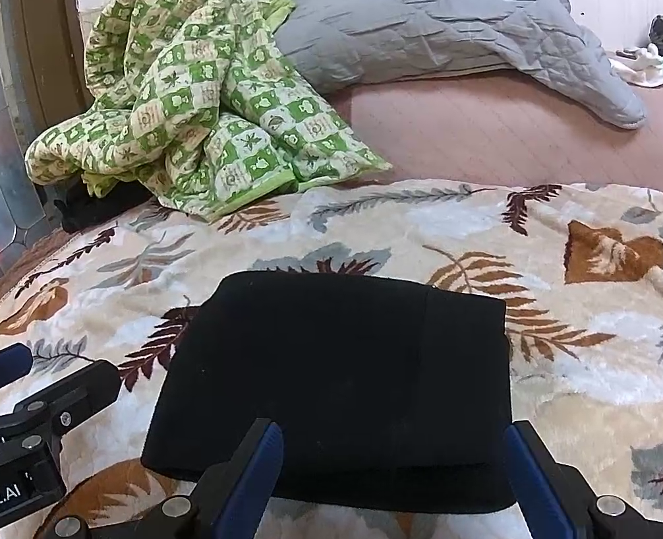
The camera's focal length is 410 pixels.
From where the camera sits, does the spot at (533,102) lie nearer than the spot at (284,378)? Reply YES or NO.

NO

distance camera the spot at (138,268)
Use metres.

~0.489 metres

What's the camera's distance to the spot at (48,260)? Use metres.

~0.599 metres

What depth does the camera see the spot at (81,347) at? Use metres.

~0.364 metres

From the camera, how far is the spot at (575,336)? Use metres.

~0.271 metres

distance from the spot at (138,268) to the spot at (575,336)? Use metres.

~0.496 metres

